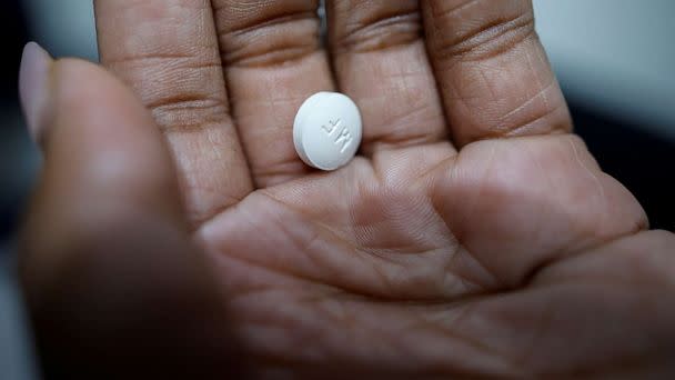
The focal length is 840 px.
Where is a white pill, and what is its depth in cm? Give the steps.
Location: (328, 130)
Edges: (322, 169), (333, 92)
Apparent size = √((333 - 322)² + (169 - 92)²) = 78 px
Real size ≈ 1.1 cm
Depth = focal length · real size / apparent size = 840 · 1.1 / 78 = 11.8 cm
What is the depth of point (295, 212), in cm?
11.3
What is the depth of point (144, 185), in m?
0.09
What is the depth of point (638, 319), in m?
0.10
